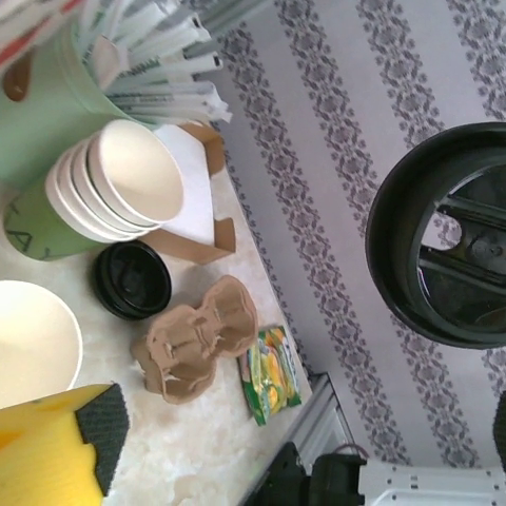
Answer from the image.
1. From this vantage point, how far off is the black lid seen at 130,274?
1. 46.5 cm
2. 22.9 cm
1
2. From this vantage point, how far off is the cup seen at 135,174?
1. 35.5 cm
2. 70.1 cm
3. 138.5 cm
1
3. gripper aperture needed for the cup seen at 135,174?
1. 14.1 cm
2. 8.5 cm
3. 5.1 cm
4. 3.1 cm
2
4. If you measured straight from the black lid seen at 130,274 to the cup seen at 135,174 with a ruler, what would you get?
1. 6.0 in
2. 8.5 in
1
